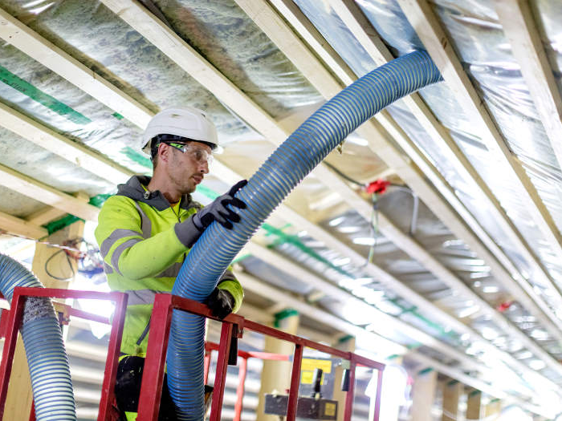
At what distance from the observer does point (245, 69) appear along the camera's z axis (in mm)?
3534

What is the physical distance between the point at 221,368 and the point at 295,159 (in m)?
0.66

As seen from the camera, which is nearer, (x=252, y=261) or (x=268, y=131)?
(x=268, y=131)

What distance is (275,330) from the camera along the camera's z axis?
2.38 metres

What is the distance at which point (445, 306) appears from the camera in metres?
7.10

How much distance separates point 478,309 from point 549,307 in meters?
1.06

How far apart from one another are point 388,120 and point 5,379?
7.56ft

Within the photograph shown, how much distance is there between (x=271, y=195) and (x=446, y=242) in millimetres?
3816

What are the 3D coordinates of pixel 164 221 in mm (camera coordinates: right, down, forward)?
(-382, 37, 2291)

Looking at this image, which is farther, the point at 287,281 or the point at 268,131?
the point at 287,281

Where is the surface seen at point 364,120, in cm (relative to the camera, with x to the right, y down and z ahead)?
(28, -31, 238)

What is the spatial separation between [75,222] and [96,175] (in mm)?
502

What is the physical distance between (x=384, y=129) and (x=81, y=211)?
2.19 m

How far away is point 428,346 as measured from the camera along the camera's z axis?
879 cm

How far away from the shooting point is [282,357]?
4.36 meters

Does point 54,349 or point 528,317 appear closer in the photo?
point 54,349

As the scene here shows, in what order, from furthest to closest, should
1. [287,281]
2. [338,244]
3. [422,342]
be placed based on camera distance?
[422,342], [287,281], [338,244]

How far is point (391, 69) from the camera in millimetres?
2459

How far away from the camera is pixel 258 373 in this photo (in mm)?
7306

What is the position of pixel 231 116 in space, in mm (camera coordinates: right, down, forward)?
(-283, -539, 3984)

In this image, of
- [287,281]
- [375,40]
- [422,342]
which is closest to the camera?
[375,40]

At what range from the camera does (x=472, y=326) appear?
7.74m

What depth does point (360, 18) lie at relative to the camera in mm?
2543
